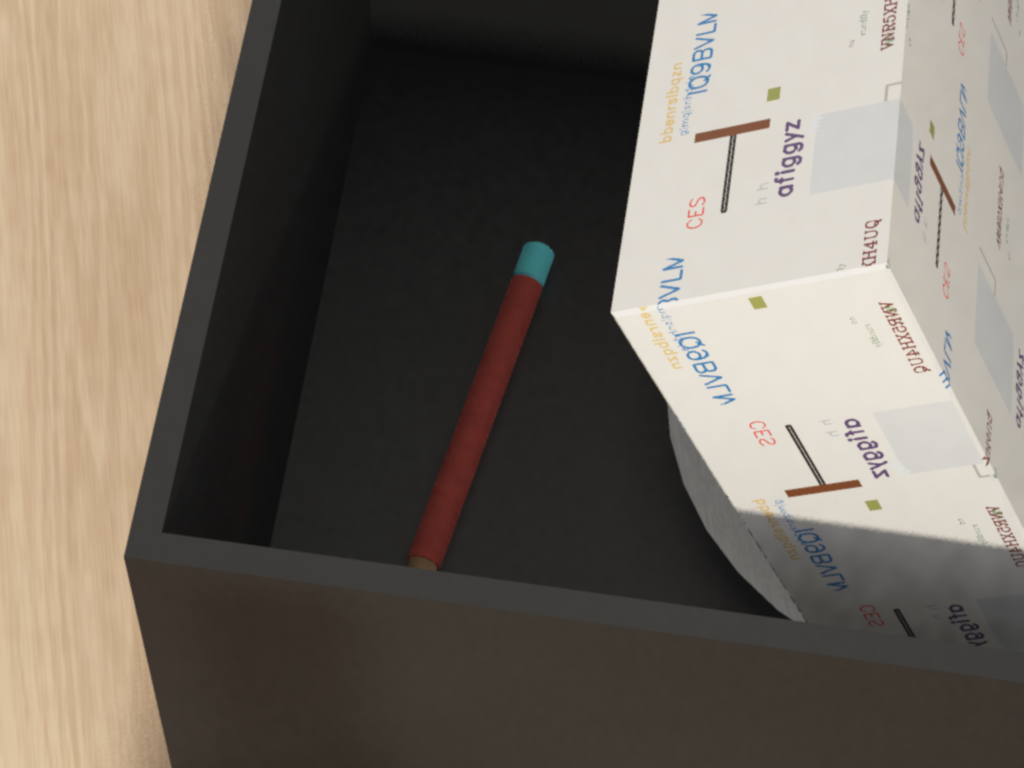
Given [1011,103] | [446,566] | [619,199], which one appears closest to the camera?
[1011,103]

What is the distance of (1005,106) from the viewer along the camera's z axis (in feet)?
2.19

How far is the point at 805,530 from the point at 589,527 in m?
0.16

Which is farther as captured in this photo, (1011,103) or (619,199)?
(619,199)

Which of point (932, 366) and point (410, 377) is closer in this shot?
point (932, 366)

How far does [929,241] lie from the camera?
1.932 feet

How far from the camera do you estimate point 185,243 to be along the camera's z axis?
2.733 feet

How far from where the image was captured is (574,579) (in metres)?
0.78

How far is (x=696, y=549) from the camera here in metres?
0.79

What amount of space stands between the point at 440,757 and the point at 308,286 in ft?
0.56

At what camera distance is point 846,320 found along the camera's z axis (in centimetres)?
57.3

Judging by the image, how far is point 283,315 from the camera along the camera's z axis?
0.75 metres

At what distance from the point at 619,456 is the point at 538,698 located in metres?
0.18

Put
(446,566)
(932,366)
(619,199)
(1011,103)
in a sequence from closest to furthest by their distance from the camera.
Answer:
(932,366) → (1011,103) → (446,566) → (619,199)

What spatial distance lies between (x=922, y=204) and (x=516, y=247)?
0.842ft

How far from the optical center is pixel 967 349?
23.72 inches

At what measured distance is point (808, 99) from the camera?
59.7 centimetres

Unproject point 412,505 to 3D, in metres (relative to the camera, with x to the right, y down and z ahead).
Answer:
(-0.028, 0.034, 0.790)

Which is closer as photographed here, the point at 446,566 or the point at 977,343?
the point at 977,343

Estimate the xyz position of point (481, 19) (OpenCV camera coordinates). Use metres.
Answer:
(-0.009, -0.108, 0.843)

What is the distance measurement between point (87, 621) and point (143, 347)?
86 mm

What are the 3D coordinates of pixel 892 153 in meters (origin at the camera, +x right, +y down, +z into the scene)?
(0.077, -0.047, 0.577)

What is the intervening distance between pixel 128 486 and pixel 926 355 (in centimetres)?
29.0
